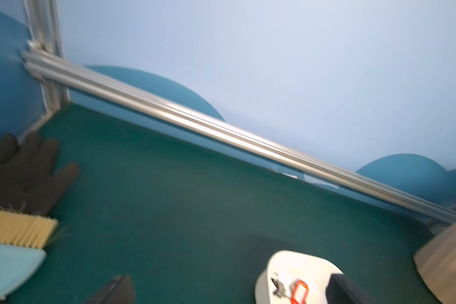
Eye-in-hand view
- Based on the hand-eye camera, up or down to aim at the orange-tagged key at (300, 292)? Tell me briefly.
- Move the hand down.
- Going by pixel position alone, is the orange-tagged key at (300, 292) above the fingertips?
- No.
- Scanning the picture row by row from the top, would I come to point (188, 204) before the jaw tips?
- Yes.
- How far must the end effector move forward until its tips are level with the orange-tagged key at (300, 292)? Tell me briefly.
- It's 14.3cm.
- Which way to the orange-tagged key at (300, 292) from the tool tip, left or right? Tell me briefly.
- That's right.
